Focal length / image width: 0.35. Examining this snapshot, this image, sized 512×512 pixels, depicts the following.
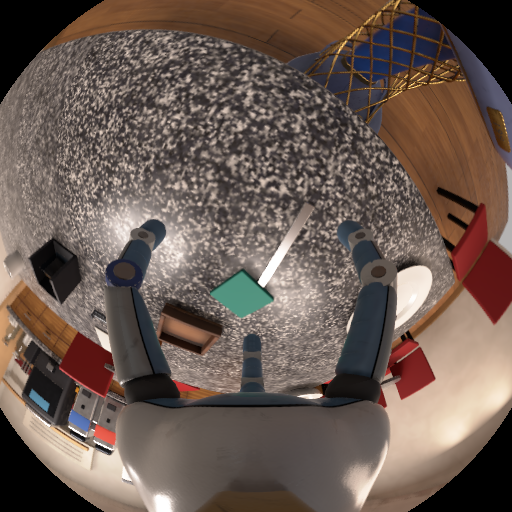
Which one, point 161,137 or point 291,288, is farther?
point 291,288

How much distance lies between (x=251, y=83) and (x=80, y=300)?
0.671 m

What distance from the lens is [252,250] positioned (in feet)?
0.858

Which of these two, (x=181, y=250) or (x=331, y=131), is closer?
(x=331, y=131)

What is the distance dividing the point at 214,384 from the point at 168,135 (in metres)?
0.838

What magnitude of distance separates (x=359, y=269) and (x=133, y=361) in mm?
100

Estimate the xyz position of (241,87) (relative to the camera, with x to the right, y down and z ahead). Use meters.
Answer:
(-0.017, -0.195, 0.142)

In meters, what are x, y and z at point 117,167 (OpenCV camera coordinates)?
(-0.202, -0.129, 0.183)

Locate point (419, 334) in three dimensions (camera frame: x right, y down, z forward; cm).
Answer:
(271.2, 130.2, 188.3)

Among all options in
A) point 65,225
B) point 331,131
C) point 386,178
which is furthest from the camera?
point 65,225

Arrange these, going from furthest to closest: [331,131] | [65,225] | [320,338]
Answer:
1. [320,338]
2. [65,225]
3. [331,131]

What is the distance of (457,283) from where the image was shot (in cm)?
143.7

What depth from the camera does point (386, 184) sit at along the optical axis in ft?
0.657

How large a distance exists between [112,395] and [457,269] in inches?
133.45

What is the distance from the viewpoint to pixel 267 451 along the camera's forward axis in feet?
0.048

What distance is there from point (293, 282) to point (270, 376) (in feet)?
1.521

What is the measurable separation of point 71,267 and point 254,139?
0.450 metres

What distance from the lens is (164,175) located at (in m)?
0.198

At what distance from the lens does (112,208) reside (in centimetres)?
21.7

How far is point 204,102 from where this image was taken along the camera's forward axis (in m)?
0.151

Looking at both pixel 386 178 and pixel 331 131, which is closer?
pixel 331 131

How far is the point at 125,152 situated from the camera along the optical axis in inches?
6.84

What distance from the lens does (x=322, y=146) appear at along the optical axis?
0.181 meters
